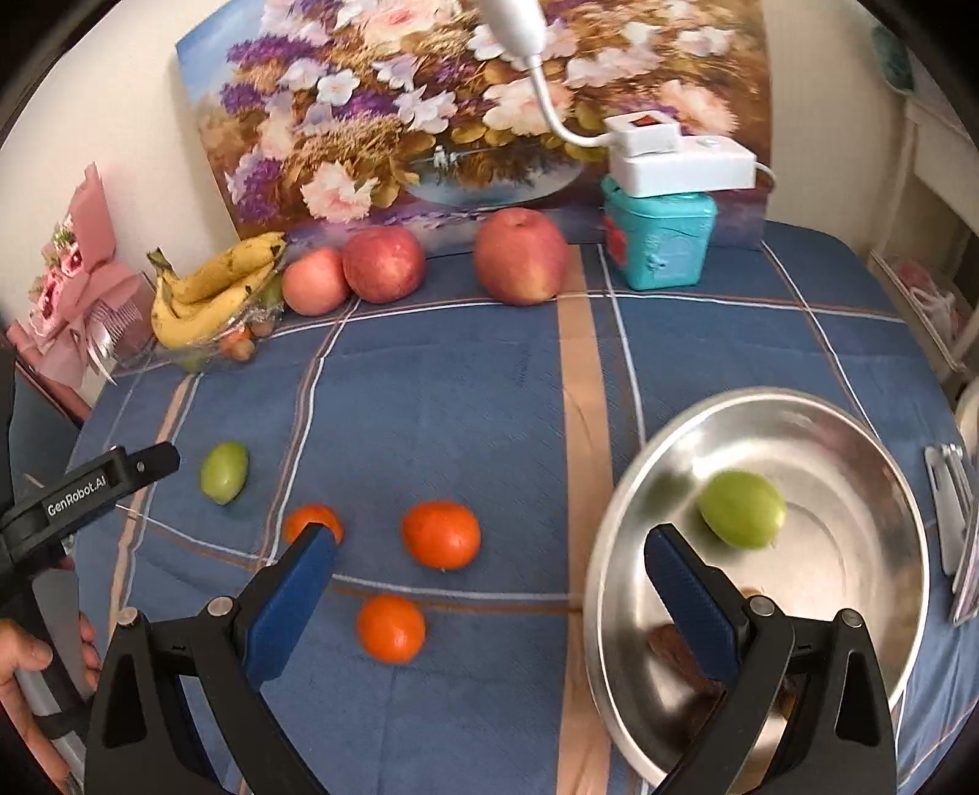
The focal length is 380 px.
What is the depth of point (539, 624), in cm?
17.0
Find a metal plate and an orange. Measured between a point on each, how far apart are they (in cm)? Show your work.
Metal plate: pixel (780, 437), depth ≈ 18.1 cm
Orange: pixel (440, 534), depth ≈ 17.5 cm
Gap in the image plane ≈ 20.9 cm
Depth gap = 18.1 − 17.5 = 0.6 cm
Straight-line distance = √(gap in the image plane² + depth gap²) = √(20.9² + 0.6²) = 20.9 cm
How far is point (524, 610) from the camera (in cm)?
17.6
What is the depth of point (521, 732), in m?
0.14
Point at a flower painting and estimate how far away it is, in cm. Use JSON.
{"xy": [341, 117], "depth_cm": 24.7}
